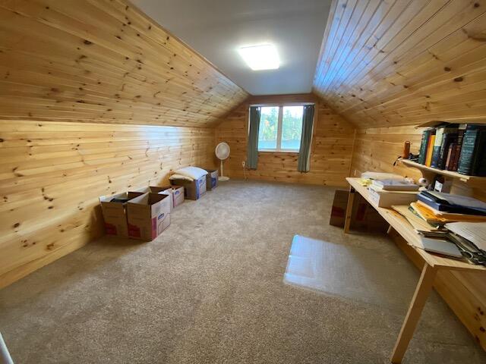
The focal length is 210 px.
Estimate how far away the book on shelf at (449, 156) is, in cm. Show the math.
Endpoints: (453, 142), (448, 170)
Real size ≈ 20.6 cm
Size in the image = √((453 − 448)² + (170 − 142)²) = 28 px
Depth = focal length × real size ÷ size in the image = 210 × 20.6 ÷ 28 = 154.5 cm
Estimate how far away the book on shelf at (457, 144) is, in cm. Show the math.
Endpoints: (461, 123), (451, 170)
Real size ≈ 33.1 cm
Size in the image = √((461 − 451)² + (170 − 123)²) = 48 px
Depth = focal length × real size ÷ size in the image = 210 × 33.1 ÷ 48 = 144.8 cm
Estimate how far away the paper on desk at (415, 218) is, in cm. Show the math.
Endpoints: (391, 206), (436, 229)
Real size ≈ 33.8 cm
Size in the image = √((436 − 391)² + (229 − 206)²) = 51 px
Depth = focal length × real size ÷ size in the image = 210 × 33.8 ÷ 51 = 139.2 cm
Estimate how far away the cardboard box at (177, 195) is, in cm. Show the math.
Endpoints: (174, 186), (174, 207)
Real size ≈ 37.1 cm
Size in the image = 207 − 186 = 21 px
Depth = focal length × real size ÷ size in the image = 210 × 37.1 ÷ 21 = 371.0 cm
